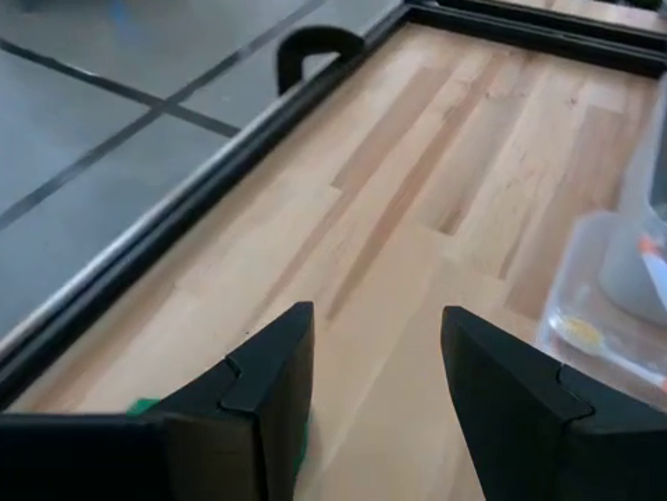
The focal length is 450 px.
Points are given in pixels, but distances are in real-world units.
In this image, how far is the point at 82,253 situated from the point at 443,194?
147.7cm

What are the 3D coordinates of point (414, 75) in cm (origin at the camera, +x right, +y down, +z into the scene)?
(9.1, -19.6, 50.4)

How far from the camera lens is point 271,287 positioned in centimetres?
32.4

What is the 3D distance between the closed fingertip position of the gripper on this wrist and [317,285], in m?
0.216

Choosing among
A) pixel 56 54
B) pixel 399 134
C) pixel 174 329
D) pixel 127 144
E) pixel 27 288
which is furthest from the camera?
pixel 56 54

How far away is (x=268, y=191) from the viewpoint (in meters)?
0.388

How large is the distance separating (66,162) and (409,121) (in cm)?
183.3

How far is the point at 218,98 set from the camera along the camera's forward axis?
6.911 feet

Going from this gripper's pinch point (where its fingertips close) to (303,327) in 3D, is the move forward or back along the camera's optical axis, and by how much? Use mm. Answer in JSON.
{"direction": "back", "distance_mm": 19}

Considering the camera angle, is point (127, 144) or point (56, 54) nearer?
point (127, 144)

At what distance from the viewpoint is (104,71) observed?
229.2 centimetres

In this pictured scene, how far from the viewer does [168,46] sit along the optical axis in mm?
2449

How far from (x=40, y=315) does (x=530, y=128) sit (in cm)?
44.2

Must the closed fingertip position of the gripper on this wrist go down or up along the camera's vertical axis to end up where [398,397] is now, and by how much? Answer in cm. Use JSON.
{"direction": "down", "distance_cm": 6.8}

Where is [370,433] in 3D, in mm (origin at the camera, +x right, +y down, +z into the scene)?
(21, 105, 256)

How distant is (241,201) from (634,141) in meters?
0.372

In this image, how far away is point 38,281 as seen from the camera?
1449 mm

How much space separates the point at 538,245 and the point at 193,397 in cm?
33.1

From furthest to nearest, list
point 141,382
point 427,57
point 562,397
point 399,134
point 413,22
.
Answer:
point 413,22 > point 427,57 > point 399,134 > point 141,382 > point 562,397

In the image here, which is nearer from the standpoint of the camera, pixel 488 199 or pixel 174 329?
pixel 174 329

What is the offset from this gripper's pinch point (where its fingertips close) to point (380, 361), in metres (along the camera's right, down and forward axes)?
(0.018, 0.050, 0.176)

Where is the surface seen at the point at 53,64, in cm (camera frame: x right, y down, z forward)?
(-146.4, -97.1, 236.2)

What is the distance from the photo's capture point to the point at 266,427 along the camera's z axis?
61 millimetres

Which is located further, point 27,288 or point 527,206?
point 27,288

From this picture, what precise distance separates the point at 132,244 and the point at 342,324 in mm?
167

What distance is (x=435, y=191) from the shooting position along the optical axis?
0.383 meters

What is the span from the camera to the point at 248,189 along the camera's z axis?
390mm
